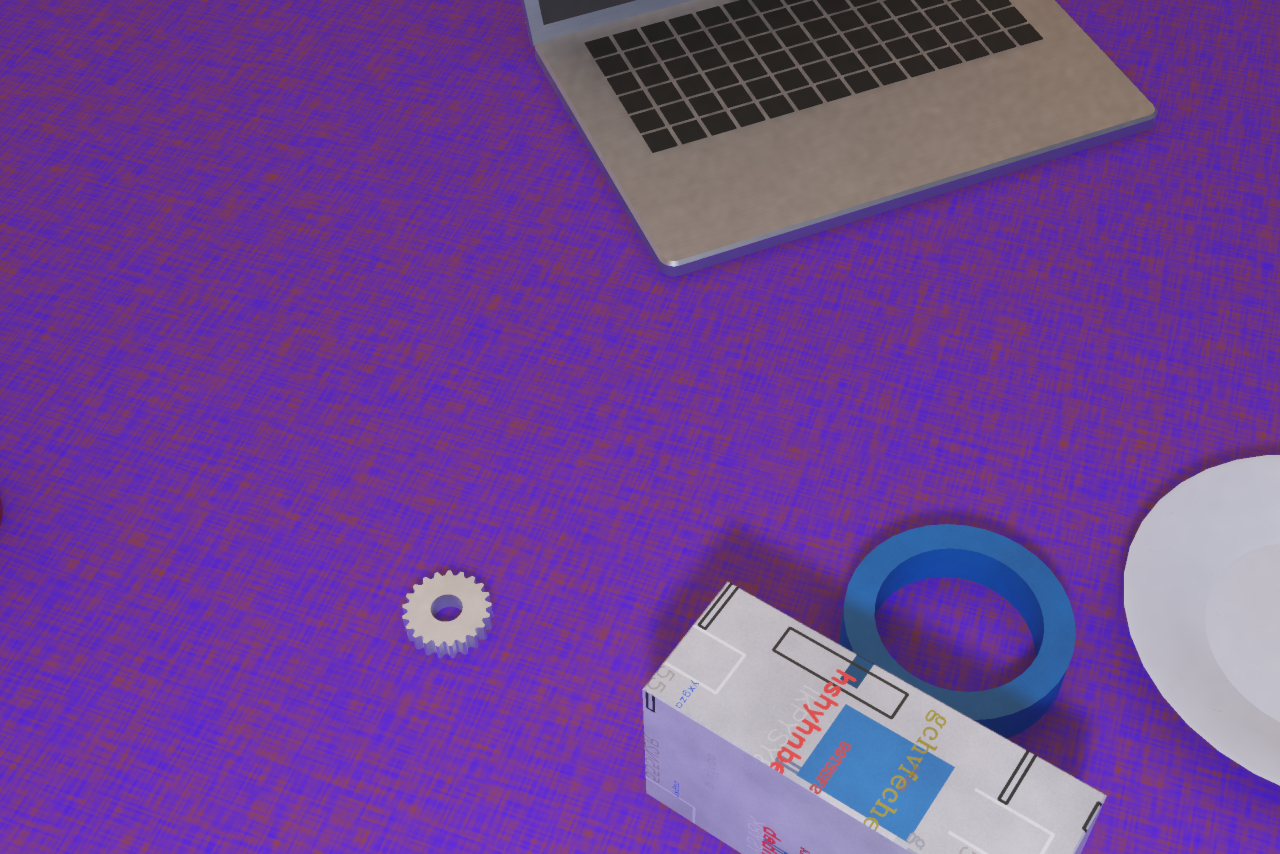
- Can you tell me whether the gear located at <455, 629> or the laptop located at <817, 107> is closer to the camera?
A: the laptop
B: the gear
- B: the gear
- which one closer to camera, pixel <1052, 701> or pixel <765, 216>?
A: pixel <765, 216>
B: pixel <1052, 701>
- B: pixel <1052, 701>
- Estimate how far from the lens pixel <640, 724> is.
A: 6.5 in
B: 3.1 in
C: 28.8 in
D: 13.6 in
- C: 28.8 in
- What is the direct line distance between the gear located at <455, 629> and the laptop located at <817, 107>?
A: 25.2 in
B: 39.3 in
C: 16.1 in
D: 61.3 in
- C: 16.1 in
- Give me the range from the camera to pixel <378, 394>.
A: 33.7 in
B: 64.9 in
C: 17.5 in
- A: 33.7 in
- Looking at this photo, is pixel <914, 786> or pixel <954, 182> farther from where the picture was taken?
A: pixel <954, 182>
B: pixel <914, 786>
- A: pixel <954, 182>
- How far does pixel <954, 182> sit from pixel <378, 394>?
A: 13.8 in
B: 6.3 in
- A: 13.8 in
